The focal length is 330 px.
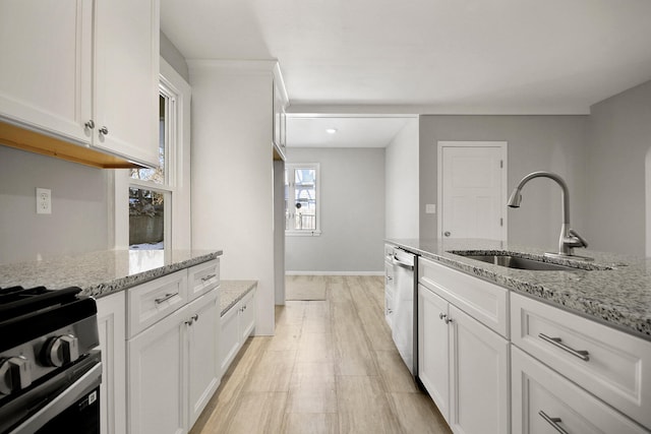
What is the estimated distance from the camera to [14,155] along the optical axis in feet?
4.39

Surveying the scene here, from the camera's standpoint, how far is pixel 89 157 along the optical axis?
62.9 inches

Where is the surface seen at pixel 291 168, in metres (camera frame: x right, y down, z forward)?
(-0.67, -0.96, 6.49)

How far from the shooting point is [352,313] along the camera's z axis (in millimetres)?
3814

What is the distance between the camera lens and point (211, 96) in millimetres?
3053

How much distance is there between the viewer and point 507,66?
3229mm

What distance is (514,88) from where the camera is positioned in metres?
3.79

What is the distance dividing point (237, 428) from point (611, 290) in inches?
67.7

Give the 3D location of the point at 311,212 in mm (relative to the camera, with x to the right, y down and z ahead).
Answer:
(-272, -81, 6574)

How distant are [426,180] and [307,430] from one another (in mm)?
3502

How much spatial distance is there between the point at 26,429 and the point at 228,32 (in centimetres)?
272

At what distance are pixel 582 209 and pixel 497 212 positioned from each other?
1.10m

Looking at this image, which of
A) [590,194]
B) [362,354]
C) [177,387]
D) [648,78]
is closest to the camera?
[177,387]

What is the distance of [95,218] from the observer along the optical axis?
1.81m

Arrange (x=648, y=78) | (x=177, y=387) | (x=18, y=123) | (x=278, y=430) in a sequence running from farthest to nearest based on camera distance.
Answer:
(x=648, y=78), (x=278, y=430), (x=177, y=387), (x=18, y=123)

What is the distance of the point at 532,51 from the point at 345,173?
12.9 ft

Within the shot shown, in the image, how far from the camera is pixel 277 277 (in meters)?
4.00

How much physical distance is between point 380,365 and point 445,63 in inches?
109

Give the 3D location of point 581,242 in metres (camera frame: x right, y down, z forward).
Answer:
(1.13, 0.11, 1.46)

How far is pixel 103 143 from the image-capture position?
137cm

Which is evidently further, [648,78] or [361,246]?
[361,246]

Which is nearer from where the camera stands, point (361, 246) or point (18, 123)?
point (18, 123)
